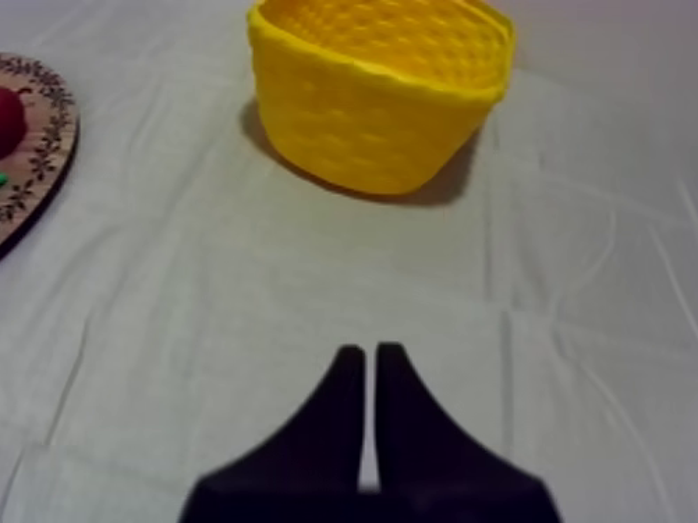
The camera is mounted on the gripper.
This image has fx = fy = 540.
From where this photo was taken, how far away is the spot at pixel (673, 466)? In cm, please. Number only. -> 28.9
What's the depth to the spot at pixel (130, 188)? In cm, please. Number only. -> 35.3
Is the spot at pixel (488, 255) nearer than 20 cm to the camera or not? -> no
